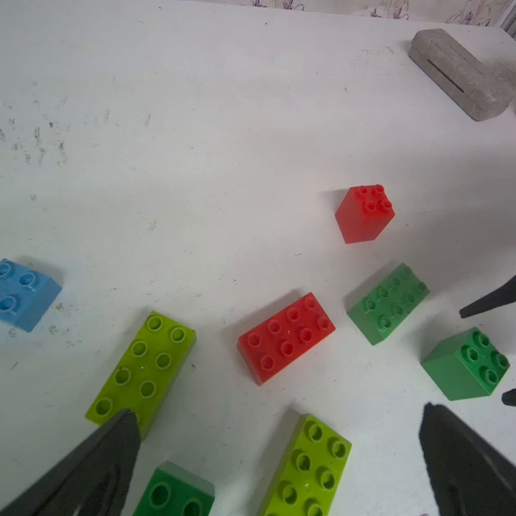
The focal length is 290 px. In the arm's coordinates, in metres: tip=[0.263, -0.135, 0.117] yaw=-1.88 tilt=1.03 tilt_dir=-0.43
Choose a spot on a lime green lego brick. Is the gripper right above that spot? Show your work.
Lime green lego brick: pixel (306, 478)
Where the gripper would land: (250, 434)
Gap right in the picture ~ 0.031 m
Gap up in the picture ~ -0.021 m
Picture right, in the arm's axes = (cos(yaw), sin(yaw)) = (cos(-1.88), sin(-1.88)) = (-0.304, -0.953)
Picture up, in the arm's axes = (-sin(yaw), cos(yaw)) = (0.953, -0.304)
Move = gap right * picture right + gap up * picture up = 0.031 * (-0.304, -0.953) + (-0.021) * (0.953, -0.304) = (-0.029, -0.023) m
New position = tip + move = (0.263, -0.135) + (-0.029, -0.023) = (0.234, -0.158) m
Distance to move = sqrt((-0.029)**2 + (-0.023)**2) = 0.037 m
Lined up (within 0.02 m)? 0.037 >= 0.02, so no
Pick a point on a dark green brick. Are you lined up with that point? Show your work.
Dark green brick: pixel (179, 496)
Where the gripper would land: (250, 434)
Gap right in the picture ~ -0.036 m
Gap up in the picture ~ -0.025 m
Picture right, in the arm's axes = (cos(yaw), sin(yaw)) = (cos(-1.88), sin(-1.88)) = (-0.304, -0.953)
Picture up, in the arm's axes = (-sin(yaw), cos(yaw)) = (0.953, -0.304)
Move = gap right * picture right + gap up * picture up = -0.036 * (-0.304, -0.953) + (-0.025) * (0.953, -0.304) = (-0.013, 0.042) m
New position = tip + move = (0.263, -0.135) + (-0.013, 0.042) = (0.250, -0.093) m
Distance to move = sqrt((-0.013)**2 + 0.042**2) = 0.044 m
Lined up (within 0.02 m)? 0.044 >= 0.02, so no
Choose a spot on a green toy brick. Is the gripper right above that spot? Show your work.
Green toy brick: pixel (466, 366)
Where the gripper would land: (250, 434)
Gap right in the picture ~ 0.137 m
Gap up in the picture ~ 0.037 m
Picture right, in the arm's axes = (cos(yaw), sin(yaw)) = (cos(-1.88), sin(-1.88)) = (-0.304, -0.953)
Picture up, in the arm's axes = (-sin(yaw), cos(yaw)) = (0.953, -0.304)
Move = gap right * picture right + gap up * picture up = 0.137 * (-0.304, -0.953) + 0.037 * (0.953, -0.304) = (-0.006, -0.142) m
New position = tip + move = (0.263, -0.135) + (-0.006, -0.142) = (0.257, -0.277) m
Distance to move = sqrt((-0.006)**2 + (-0.142)**2) = 0.142 m
Lined up (within 0.02 m)? 0.142 >= 0.02, so no
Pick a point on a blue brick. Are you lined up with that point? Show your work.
Blue brick: pixel (17, 292)
Where the gripper would land: (250, 434)
Gap right in the picture ~ -0.149 m
Gap up in the picture ~ 0.070 m
Picture right, in the arm's axes = (cos(yaw), sin(yaw)) = (cos(-1.88), sin(-1.88)) = (-0.304, -0.953)
Picture up, in the arm's axes = (-sin(yaw), cos(yaw)) = (0.953, -0.304)
Move = gap right * picture right + gap up * picture up = -0.149 * (-0.304, -0.953) + 0.070 * (0.953, -0.304) = (0.112, 0.121) m
New position = tip + move = (0.263, -0.135) + (0.112, 0.121) = (0.375, -0.014) m
Distance to move = sqrt(0.112**2 + 0.121**2) = 0.165 m
Lined up (within 0.02 m)? 0.165 >= 0.02, so no
